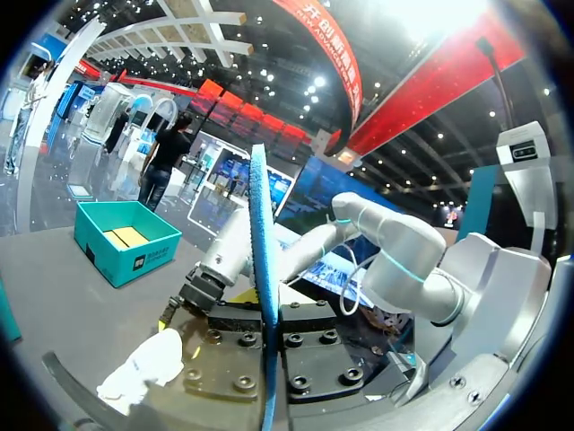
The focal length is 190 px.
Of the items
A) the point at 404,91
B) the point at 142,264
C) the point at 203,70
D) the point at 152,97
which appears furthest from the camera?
the point at 203,70

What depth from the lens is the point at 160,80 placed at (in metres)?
5.50

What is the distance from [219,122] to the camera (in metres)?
6.09

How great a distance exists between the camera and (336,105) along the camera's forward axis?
15.878ft

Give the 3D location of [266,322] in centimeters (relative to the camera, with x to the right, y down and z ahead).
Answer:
(-0.6, 5.5, 8.5)

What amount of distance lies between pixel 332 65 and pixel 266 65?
213.5 centimetres

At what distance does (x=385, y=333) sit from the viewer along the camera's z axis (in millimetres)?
2548

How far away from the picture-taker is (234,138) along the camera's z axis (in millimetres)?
6231

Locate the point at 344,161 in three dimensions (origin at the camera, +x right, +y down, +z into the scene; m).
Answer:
(2.374, -1.917, 6.456)

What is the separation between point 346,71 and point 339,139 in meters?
2.75

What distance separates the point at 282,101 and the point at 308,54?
8.358 ft

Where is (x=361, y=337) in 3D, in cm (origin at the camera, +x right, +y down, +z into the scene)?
(121.5, 181.9, 217.7)

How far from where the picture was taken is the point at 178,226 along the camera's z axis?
128.55 inches

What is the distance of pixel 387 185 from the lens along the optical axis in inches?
254.65

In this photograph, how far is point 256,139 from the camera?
6.34 metres

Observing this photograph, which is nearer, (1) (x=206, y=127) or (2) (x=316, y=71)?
(2) (x=316, y=71)

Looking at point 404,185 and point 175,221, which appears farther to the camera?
point 404,185

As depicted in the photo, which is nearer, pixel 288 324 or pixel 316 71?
pixel 288 324

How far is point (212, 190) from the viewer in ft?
19.75

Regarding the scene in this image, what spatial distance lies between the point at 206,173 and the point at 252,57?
419.2cm

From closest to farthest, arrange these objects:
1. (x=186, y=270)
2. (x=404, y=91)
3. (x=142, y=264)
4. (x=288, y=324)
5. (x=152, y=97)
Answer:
(x=288, y=324), (x=142, y=264), (x=186, y=270), (x=404, y=91), (x=152, y=97)

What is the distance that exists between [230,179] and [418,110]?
6039 mm

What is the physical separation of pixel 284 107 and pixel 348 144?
8.772 ft
